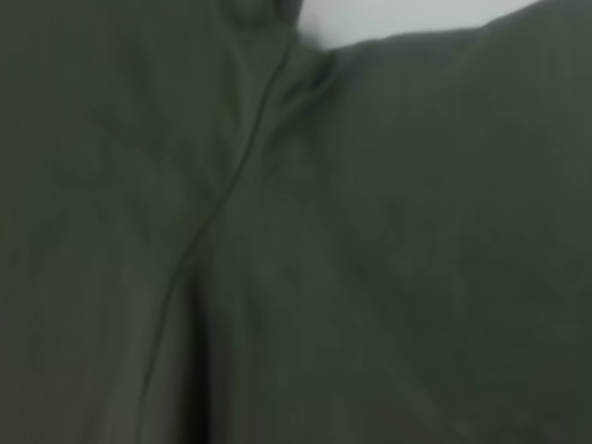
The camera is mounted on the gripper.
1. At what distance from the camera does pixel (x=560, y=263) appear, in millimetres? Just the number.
215
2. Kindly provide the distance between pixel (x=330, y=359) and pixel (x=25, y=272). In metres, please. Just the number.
0.096
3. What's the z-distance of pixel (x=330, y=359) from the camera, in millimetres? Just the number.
234
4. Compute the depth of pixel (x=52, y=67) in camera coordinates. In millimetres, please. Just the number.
293
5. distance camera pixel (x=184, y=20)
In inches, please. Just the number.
10.8
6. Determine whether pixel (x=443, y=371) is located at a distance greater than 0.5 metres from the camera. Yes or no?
No.
